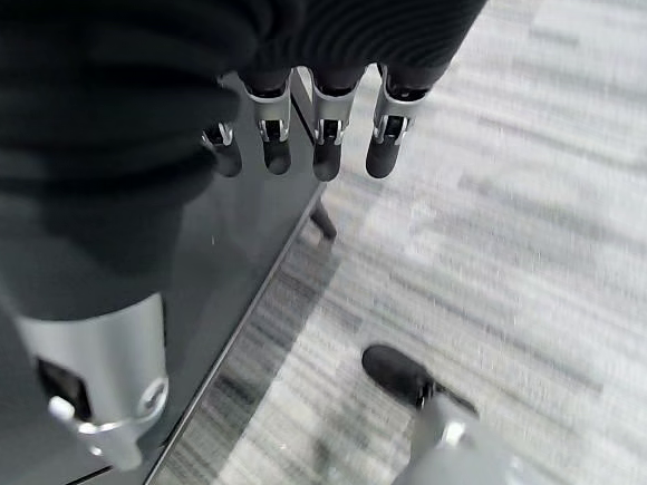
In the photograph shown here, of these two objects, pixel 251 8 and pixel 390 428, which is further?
pixel 390 428

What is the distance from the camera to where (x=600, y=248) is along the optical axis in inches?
22.30

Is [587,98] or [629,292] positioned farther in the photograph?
[587,98]

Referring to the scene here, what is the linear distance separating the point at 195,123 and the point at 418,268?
58.5 cm

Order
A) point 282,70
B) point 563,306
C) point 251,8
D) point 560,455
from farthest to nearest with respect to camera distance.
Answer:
point 563,306, point 560,455, point 282,70, point 251,8

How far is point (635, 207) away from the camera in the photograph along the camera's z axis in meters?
0.574

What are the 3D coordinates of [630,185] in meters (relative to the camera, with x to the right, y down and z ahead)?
(0.482, -0.089, 0.586)

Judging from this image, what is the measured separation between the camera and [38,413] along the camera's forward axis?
0.721 ft

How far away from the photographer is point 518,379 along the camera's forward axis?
0.532m

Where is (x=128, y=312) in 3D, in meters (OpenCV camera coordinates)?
(-0.037, 0.014, 0.065)

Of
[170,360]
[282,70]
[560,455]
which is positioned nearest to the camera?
[282,70]

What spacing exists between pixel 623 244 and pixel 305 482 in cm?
61.0

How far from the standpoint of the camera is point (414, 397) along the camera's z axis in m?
0.534

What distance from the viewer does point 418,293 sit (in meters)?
0.598

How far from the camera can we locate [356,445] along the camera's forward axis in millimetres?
548

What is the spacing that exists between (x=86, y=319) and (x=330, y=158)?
14.1cm

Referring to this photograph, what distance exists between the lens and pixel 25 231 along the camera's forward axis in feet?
0.164

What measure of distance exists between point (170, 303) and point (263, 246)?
0.388ft

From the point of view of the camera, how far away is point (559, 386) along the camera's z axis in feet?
1.706

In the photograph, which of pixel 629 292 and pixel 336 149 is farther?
pixel 629 292

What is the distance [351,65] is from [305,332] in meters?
0.571

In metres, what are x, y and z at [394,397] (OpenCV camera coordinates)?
(0.111, 0.244, 0.556)

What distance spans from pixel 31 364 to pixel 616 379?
2.198ft
